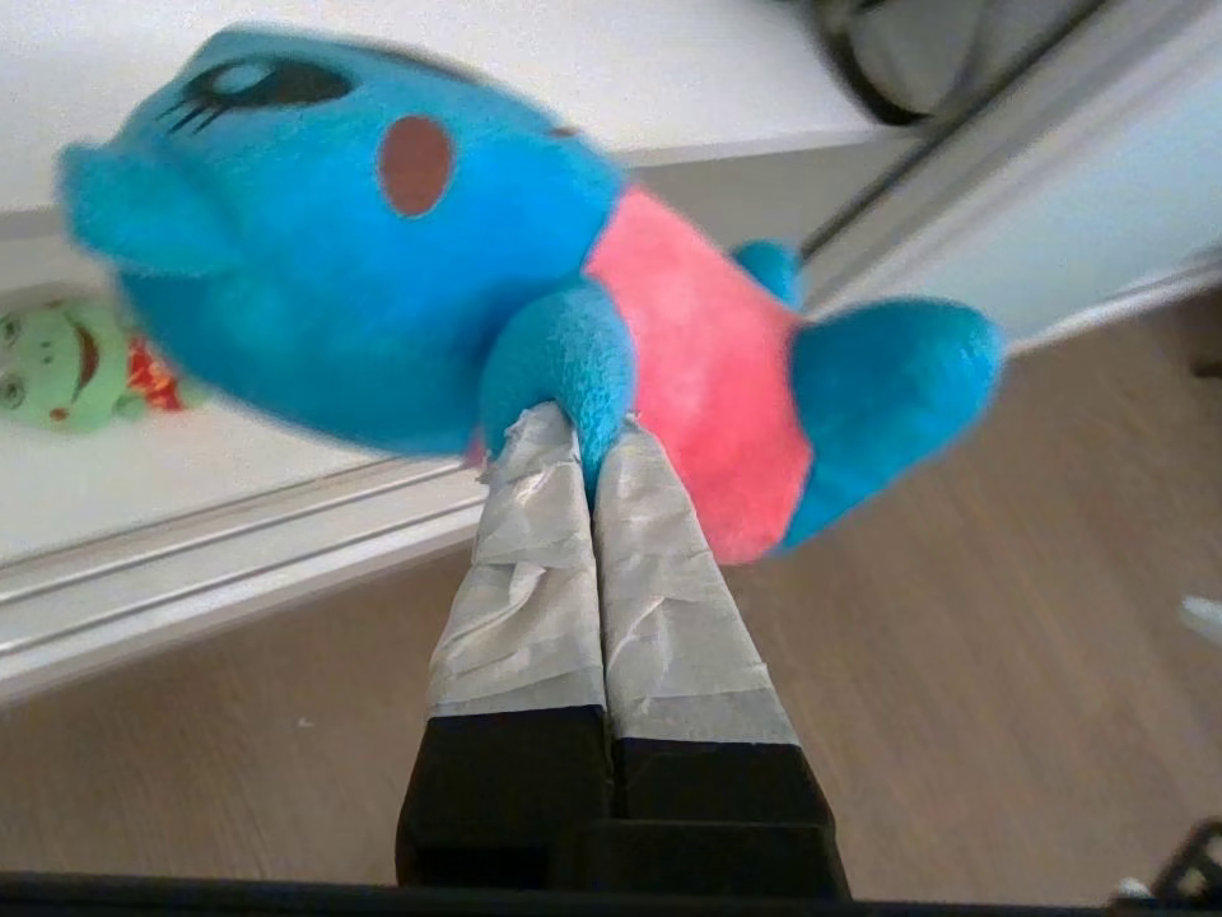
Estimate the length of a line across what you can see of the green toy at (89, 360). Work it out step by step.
Actual span ≈ 11.5 cm
Opposite edges: (76, 299), (103, 425)
Apparent span = √((103 − 76)² + (425 − 299)²) = 129 px
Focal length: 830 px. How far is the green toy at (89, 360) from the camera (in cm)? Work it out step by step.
Distance = focal length × actual span / apparent span = 830 × 11.5 / 129 = 74.0 cm
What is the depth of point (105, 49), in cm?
37.3
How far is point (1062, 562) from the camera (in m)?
1.310
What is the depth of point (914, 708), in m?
1.090
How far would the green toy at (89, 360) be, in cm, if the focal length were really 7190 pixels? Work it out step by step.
Distance = focal length × actual span / apparent span = 7190 × 11.5 / 129 = 641.0 cm
